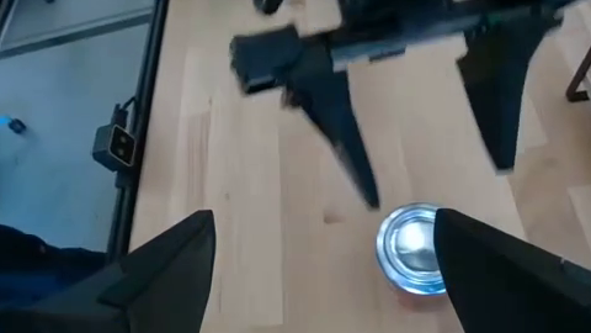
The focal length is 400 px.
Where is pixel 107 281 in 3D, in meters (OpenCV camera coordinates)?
(-0.032, 0.019, 0.067)

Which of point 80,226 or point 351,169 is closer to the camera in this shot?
point 351,169

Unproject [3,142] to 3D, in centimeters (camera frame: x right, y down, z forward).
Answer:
(-135.2, -11.1, 181.2)

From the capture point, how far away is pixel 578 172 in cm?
39.0

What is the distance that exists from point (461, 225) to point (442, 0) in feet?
0.487

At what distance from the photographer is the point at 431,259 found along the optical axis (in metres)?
0.267

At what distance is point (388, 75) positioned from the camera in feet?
1.614

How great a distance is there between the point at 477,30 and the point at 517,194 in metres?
0.241

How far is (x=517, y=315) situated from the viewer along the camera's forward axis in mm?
74

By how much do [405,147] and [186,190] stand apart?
0.262m

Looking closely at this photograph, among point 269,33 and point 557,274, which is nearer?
point 557,274

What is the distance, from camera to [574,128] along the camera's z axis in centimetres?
41.0

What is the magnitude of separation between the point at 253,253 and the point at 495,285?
367mm

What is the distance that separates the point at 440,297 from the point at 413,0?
0.274 m

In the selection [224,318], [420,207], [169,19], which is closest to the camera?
[420,207]

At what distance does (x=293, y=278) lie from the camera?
0.408 meters

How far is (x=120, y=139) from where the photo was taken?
19.38 inches

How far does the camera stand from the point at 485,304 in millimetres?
84

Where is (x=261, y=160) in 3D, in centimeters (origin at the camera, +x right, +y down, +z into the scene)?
(-4.1, -0.7, 48.0)

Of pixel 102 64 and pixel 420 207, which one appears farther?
pixel 102 64

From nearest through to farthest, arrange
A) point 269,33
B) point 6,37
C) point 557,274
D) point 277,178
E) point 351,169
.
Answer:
1. point 557,274
2. point 269,33
3. point 351,169
4. point 277,178
5. point 6,37

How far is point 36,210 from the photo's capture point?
157.4cm

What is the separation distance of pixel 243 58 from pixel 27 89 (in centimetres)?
222.3
